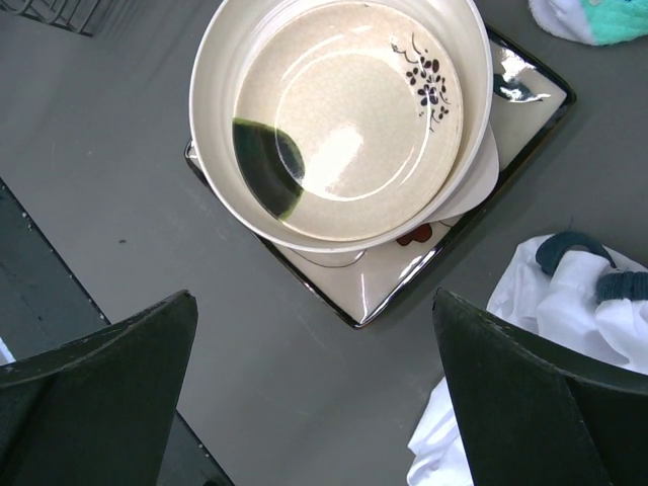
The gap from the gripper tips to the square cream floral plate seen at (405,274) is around 139 mm.
